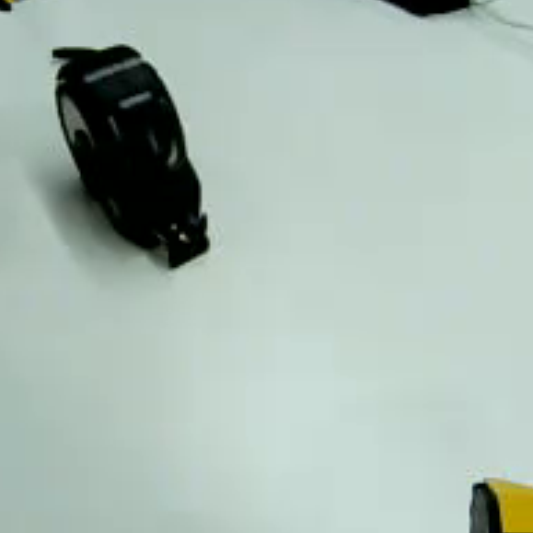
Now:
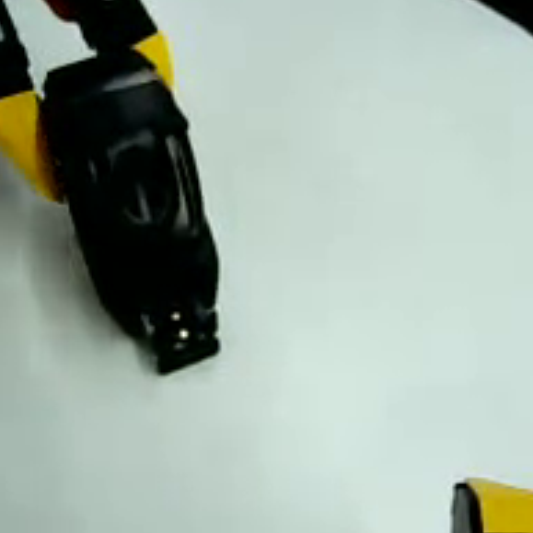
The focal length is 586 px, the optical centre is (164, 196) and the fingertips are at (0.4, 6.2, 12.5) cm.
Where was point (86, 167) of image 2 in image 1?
[106, 120]
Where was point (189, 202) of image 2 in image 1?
[177, 144]
